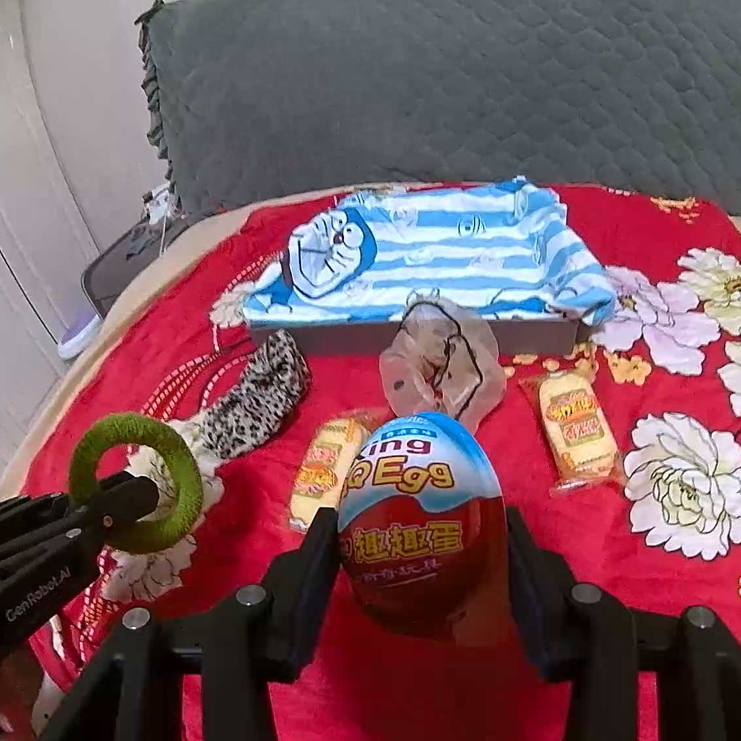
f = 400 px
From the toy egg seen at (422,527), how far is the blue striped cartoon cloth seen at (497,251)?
15.9 inches
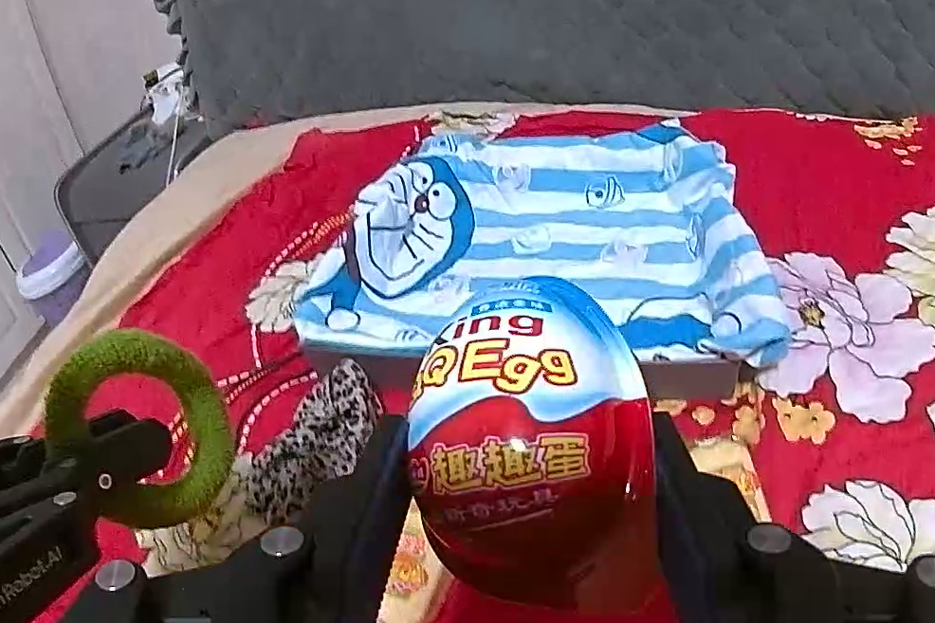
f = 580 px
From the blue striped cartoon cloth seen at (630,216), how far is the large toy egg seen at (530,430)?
16.5 inches
